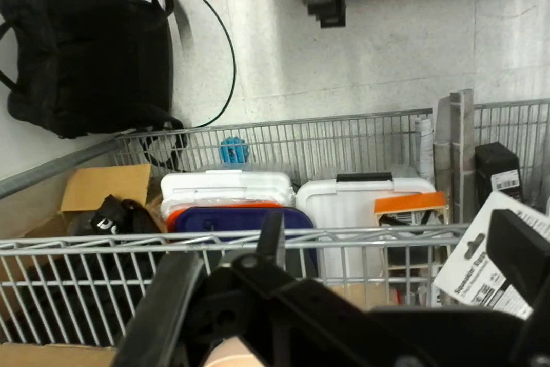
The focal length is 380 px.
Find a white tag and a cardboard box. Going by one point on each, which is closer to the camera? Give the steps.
White tag: pixel (504, 180), depth ≈ 77.5 cm
Cardboard box: pixel (14, 356), depth ≈ 43.8 cm
Compare the depths: 43.8 < 77.5
Answer: cardboard box
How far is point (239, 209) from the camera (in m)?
0.78
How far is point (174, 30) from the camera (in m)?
0.99
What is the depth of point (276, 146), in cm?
105.0
